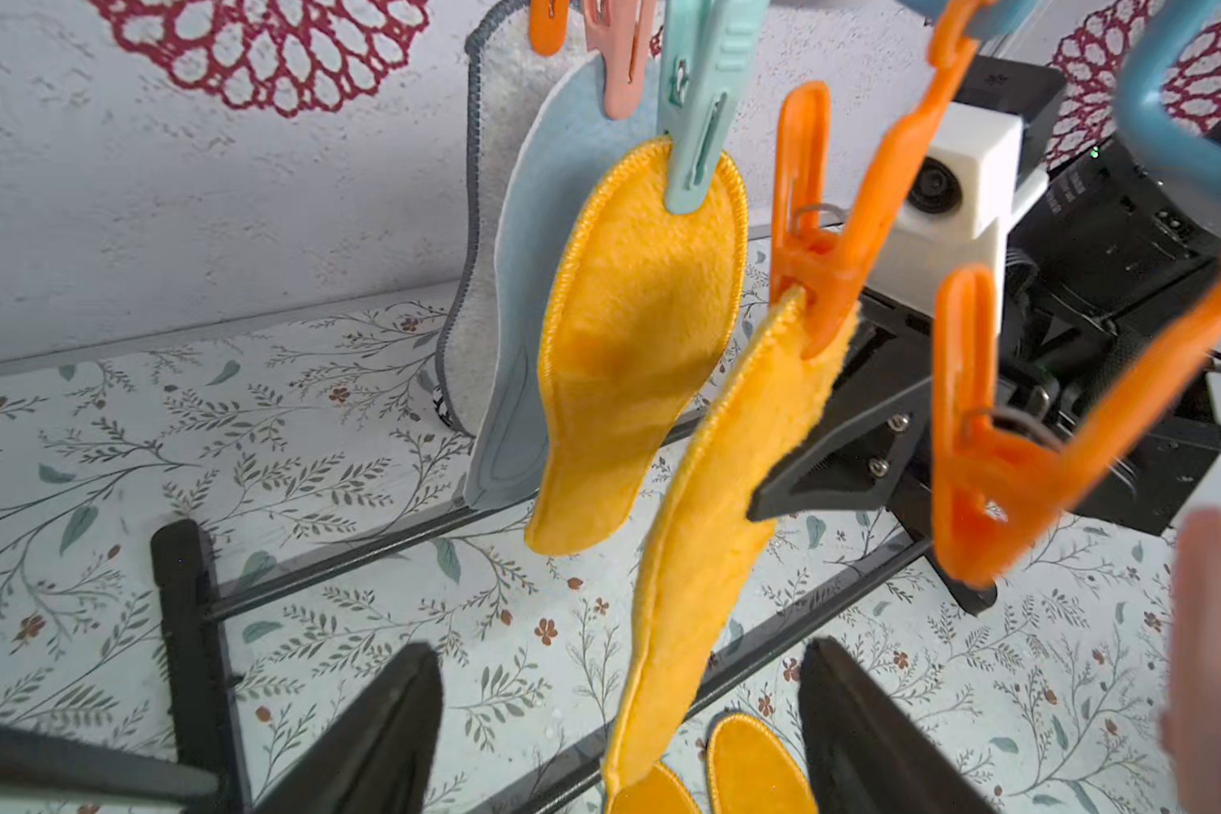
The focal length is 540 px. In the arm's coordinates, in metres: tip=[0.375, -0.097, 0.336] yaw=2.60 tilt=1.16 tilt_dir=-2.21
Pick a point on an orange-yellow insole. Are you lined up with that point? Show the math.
Orange-yellow insole: pixel (647, 286)
Going straight down, the gripper lands at: (519, 787)
Offset right in the image ≈ 0.010 m
Offset up in the image ≈ 0.124 m
Image right, in the arm's axes = (cos(yaw), sin(yaw)) = (cos(2.60), sin(2.60)) = (-0.857, 0.516)
Image up, in the arm's axes = (-sin(yaw), cos(yaw)) = (-0.516, -0.857)
Move = offset right · image right + offset up · image up = 0.010 · (-0.857, 0.516) + 0.124 · (-0.516, -0.857) = (-0.073, -0.101) m
Target = tip + move = (0.375, -0.097) + (-0.073, -0.101) = (0.302, -0.198) m
Length of the move = √((-0.073)² + (-0.101)²) = 0.125 m
Lined up (within 0.02 m)? 0.125 ≥ 0.02, so no
